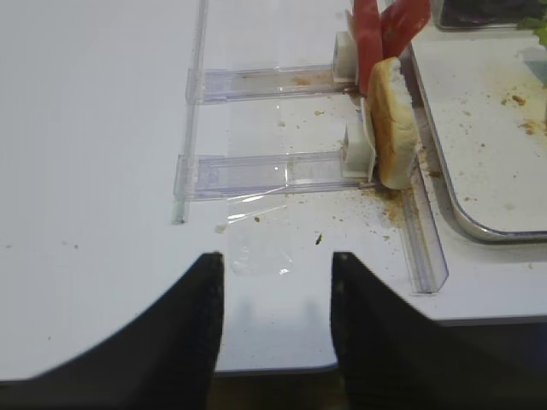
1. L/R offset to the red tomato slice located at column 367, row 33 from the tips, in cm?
right: 7.1 centimetres
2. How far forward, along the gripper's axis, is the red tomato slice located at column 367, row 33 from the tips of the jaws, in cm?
23.3 centimetres
